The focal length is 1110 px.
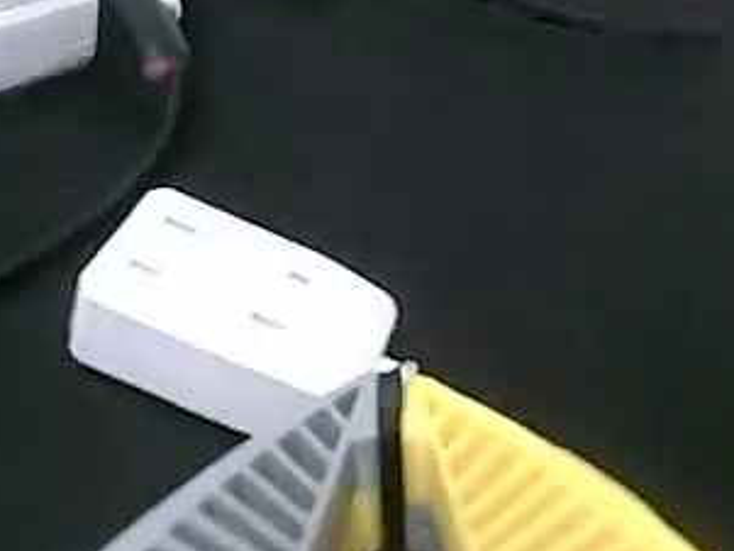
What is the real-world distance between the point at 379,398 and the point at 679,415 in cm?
12.2

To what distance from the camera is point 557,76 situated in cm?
29.7

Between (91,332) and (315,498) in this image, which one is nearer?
(315,498)

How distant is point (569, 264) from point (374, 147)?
5.3cm

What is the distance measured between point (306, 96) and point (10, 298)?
0.09 metres

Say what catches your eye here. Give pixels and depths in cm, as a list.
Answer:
- white outlet block [230,315]: 18.6 cm

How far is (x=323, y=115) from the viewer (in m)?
0.26

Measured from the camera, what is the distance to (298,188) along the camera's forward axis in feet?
0.79

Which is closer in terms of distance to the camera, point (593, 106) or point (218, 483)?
point (218, 483)

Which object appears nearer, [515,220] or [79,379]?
[79,379]

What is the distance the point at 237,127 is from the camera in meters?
0.25

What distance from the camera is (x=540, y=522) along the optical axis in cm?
10.5

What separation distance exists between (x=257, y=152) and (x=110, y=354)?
6.8 centimetres

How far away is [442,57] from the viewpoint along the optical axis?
0.29 metres

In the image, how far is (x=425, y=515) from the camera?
11.8cm

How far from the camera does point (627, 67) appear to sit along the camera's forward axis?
310 millimetres

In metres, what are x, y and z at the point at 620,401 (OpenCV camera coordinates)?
(0.053, 0.026, 0.230)

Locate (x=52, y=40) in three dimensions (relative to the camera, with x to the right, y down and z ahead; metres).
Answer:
(-0.065, -0.049, 0.232)
